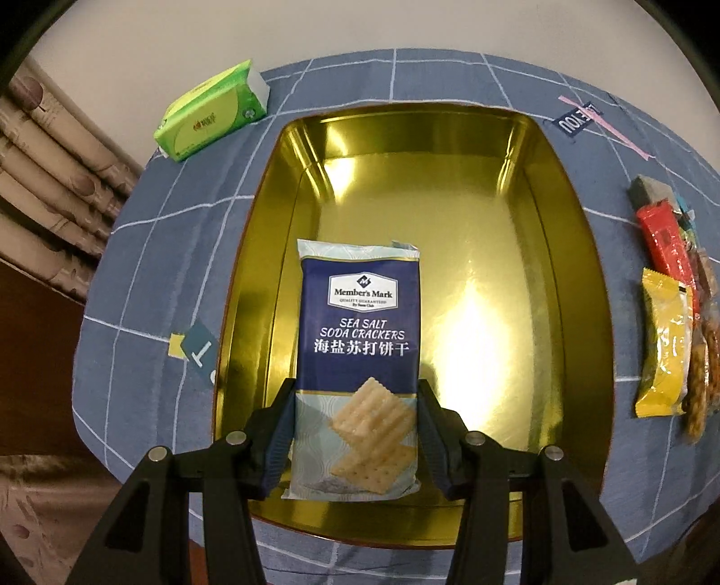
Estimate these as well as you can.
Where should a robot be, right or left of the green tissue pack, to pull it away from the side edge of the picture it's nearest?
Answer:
right
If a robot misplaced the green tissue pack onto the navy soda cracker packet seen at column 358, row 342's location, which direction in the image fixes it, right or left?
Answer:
left
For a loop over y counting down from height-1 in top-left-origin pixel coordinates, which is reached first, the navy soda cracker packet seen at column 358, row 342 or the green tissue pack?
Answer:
the navy soda cracker packet
